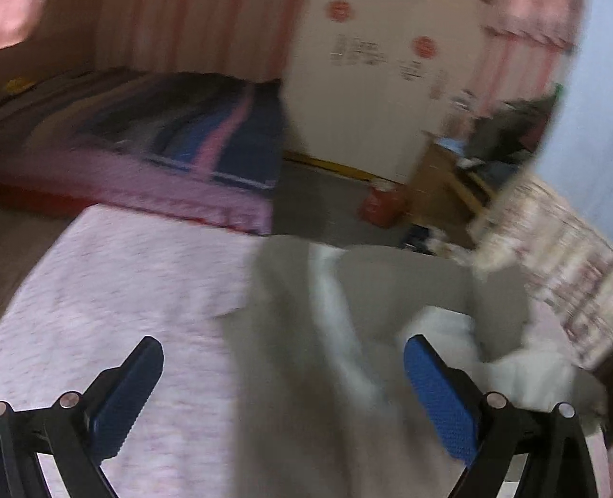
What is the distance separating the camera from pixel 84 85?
1531mm

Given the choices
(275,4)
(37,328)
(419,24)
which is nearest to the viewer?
(37,328)

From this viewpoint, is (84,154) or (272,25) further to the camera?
(272,25)

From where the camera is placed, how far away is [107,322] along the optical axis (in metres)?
0.25

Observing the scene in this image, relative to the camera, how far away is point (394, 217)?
2.09 metres

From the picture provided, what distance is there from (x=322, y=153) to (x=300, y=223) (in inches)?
38.37

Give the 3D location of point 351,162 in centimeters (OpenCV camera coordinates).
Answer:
(41.4, -78.4, 258.2)

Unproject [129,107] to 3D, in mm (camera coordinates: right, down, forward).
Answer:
(-947, -795, 1269)

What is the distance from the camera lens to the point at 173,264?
345 mm

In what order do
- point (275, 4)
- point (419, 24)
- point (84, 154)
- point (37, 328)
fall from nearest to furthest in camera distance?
point (37, 328) < point (84, 154) < point (419, 24) < point (275, 4)

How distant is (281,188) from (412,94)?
4.678 ft

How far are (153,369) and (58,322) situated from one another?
25.5cm

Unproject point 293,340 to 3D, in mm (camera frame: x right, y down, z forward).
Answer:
(-11, 83, 260)

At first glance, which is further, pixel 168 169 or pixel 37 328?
pixel 168 169

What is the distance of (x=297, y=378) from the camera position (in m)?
0.23

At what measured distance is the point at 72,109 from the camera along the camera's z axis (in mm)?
1124

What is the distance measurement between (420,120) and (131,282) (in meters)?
2.66

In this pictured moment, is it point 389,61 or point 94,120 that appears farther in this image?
point 389,61

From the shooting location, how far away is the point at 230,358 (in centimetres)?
27.5

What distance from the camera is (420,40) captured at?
1.88 meters

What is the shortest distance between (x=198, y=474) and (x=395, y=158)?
2750 millimetres

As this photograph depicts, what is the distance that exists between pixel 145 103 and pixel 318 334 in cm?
170.2

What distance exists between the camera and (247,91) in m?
2.13
